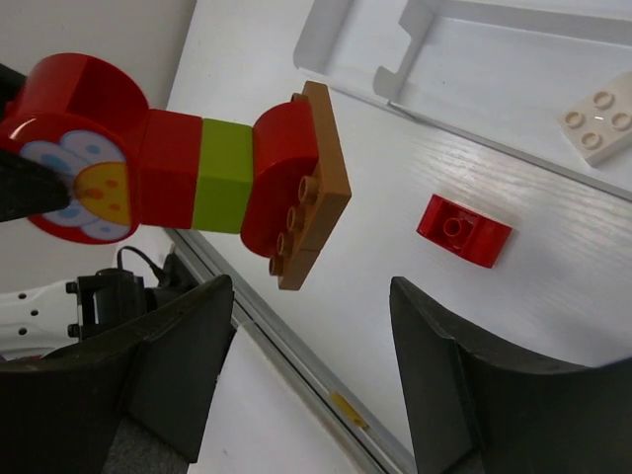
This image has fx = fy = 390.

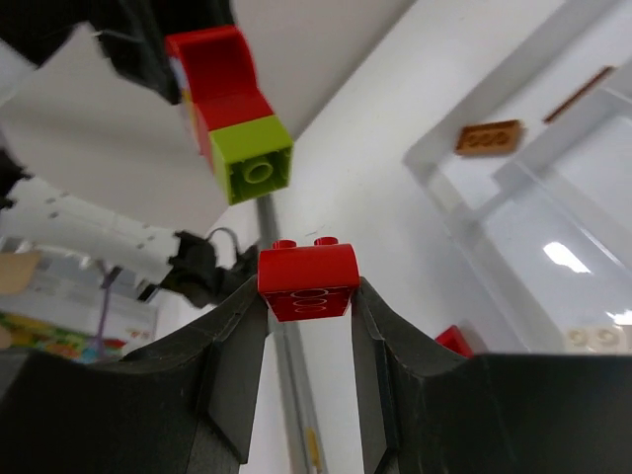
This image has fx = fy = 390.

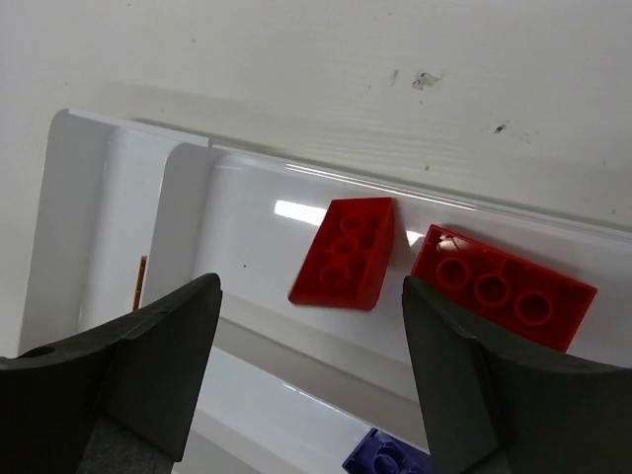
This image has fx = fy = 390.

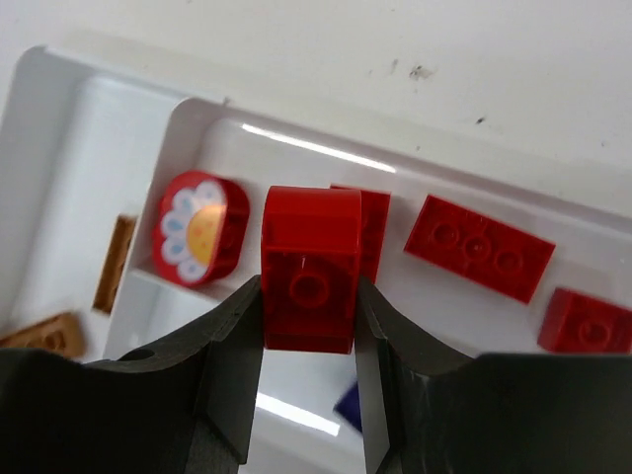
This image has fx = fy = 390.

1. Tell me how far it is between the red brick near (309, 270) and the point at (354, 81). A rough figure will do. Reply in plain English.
Somewhere around 14 cm.
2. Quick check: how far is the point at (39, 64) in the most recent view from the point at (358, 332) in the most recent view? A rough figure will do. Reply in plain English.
I'd say 25 cm.
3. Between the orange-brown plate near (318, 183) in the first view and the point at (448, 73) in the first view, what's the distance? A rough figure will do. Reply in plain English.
22 cm or so.
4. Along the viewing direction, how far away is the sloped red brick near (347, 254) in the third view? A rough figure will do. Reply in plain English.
I'd say 18 cm.
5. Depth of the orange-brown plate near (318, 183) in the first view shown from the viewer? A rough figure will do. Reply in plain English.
The camera is 13 cm from the orange-brown plate near (318, 183) in the first view shown.
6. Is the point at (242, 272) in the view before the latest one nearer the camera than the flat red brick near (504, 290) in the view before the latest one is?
no
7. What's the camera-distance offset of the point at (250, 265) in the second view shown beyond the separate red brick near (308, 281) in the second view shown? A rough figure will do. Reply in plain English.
Around 52 cm, I think.
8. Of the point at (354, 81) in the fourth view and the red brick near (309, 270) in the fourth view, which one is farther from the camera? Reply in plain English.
The more distant is the point at (354, 81) in the fourth view.
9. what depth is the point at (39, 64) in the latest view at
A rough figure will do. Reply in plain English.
Looks like 23 cm.
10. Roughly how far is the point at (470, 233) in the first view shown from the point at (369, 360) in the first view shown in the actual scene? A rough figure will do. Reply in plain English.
About 15 cm, straight-line.
